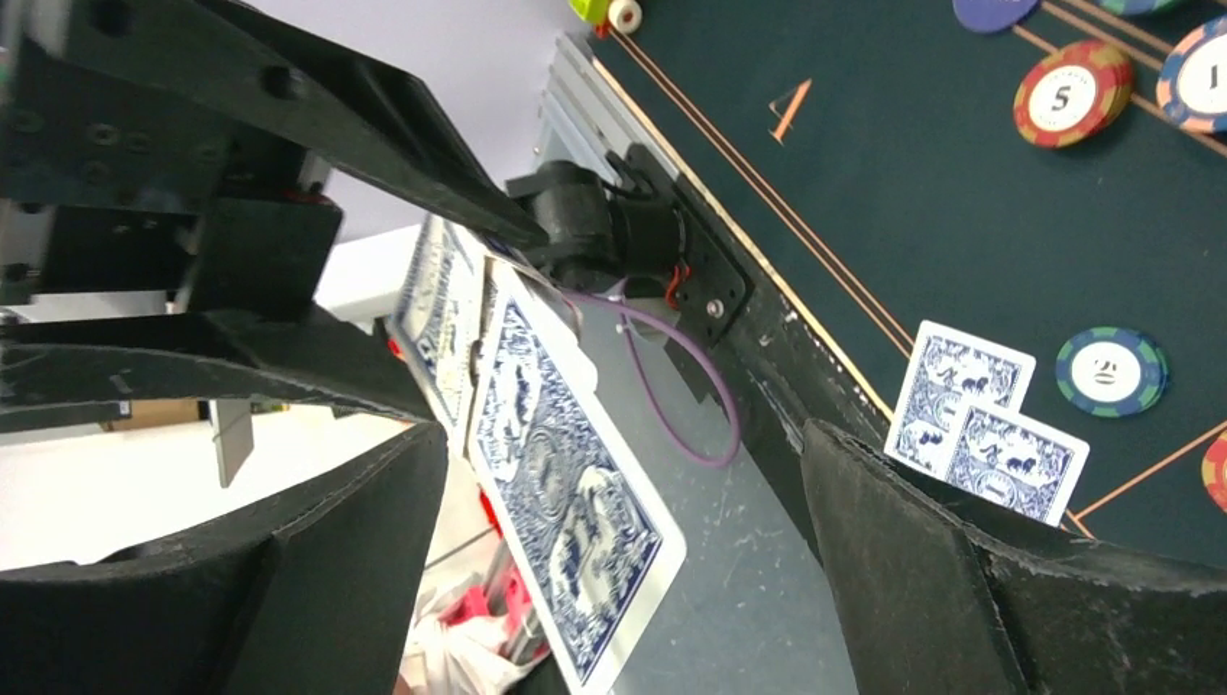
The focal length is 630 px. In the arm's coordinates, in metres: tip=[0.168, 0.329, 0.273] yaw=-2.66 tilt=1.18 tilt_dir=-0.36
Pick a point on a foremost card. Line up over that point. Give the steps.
Foremost card: at (593, 535)
Where the gripper would land: (616, 467)
Gap right in the picture ≈ 0.016 m (measured in the arm's xy plane; from this camera angle, the point appears left of the landing spot)
Gap up in the picture ≈ -0.008 m
Picture right, in the arm's axes = (cos(yaw), sin(yaw)) = (cos(-2.66), sin(-2.66)) = (-0.886, -0.463)
Picture up, in the arm's axes = (-sin(yaw), cos(yaw)) = (0.463, -0.886)
Move = gap right × picture right + gap up × picture up = 0.016 × (-0.886, -0.463) + (-0.008) × (0.463, -0.886) = (-0.018, 0.000) m
Target = tip + move = (0.168, 0.329) + (-0.018, 0.000) = (0.150, 0.329) m
Distance to move = √((-0.018)² + 0.000²) = 0.018 m
Lined up to begin with (within 0.02 m)? 0.018 < 0.02, so yes
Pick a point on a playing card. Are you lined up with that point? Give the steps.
Playing card: at (1016, 459)
Where the gripper would land: (616, 467)
Gap right in the picture ≈ -0.038 m (measured in the arm's xy plane; from this camera angle, the point appears right of the landing spot)
Gap up in the picture ≈ -0.036 m
Picture right, in the arm's axes = (cos(yaw), sin(yaw)) = (cos(-2.66), sin(-2.66)) = (-0.886, -0.463)
Picture up, in the arm's axes = (-sin(yaw), cos(yaw)) = (0.463, -0.886)
Move = gap right × picture right + gap up × picture up = -0.038 × (-0.886, -0.463) + (-0.036) × (0.463, -0.886) = (0.017, 0.049) m
Target = tip + move = (0.168, 0.329) + (0.017, 0.049) = (0.185, 0.378) m
Distance to move = √(0.017² + 0.049²) = 0.052 m
Lined up (within 0.02 m)? 0.052 ≥ 0.02, so no
